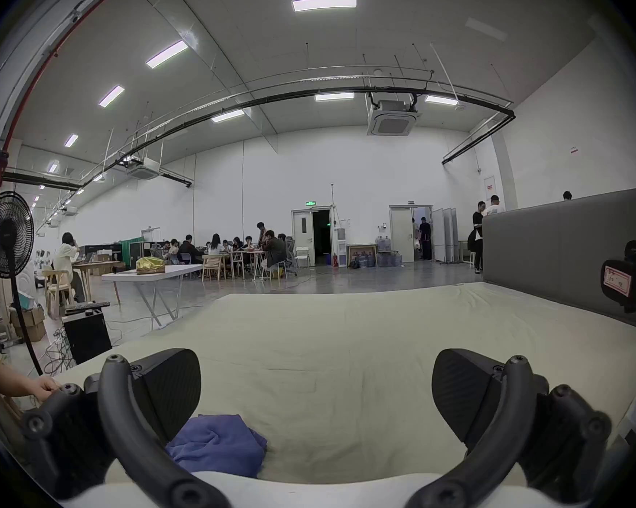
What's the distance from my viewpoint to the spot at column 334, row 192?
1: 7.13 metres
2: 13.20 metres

1: 7.13 metres

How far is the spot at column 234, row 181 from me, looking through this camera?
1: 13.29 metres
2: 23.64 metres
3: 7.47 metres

3: 7.47 metres

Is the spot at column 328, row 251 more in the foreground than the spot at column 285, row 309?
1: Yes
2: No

2: No

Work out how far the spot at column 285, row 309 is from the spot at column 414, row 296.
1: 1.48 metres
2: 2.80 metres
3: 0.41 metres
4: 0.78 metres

4: 0.78 metres

